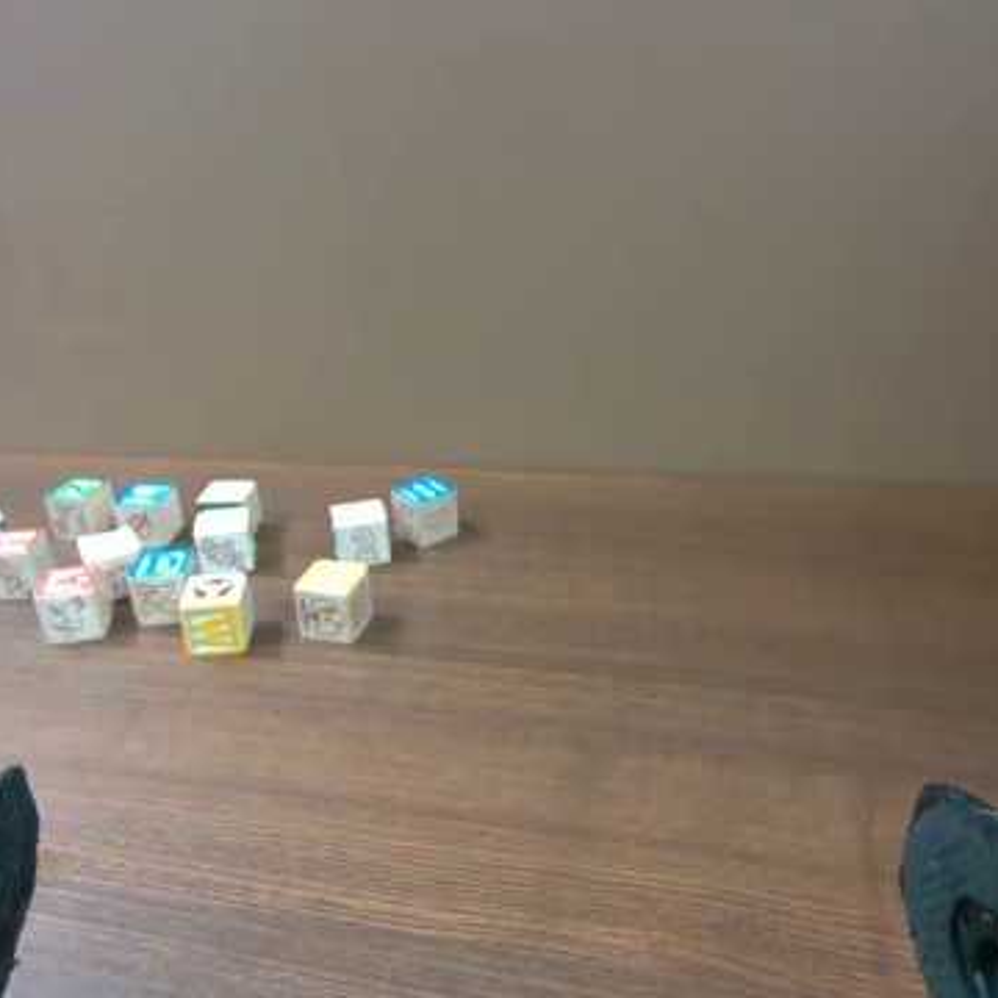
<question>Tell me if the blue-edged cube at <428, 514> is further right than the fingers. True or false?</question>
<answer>false</answer>
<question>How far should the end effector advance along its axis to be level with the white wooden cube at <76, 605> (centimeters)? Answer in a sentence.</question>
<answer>The axial distance from the jaws to the white wooden cube at <76, 605> is 32.4 cm.</answer>
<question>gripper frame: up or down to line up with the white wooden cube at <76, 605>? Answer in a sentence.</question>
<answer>In gripper coordinates, the vertical direction toward the white wooden cube at <76, 605> is down.</answer>
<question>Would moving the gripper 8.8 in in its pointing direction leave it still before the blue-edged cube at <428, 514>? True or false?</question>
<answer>true</answer>
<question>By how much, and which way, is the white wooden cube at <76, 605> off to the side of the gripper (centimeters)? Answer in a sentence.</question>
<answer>The off-center distance of the white wooden cube at <76, 605> from the gripper centerline is 20.6 cm left.</answer>
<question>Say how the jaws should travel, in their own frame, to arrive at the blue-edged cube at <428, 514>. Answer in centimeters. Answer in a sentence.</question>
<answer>The TCP reaches the blue-edged cube at <428, 514> after a tool-frame translation of 2.8 cm left, 16.1 cm down and 41.3 cm forward.</answer>
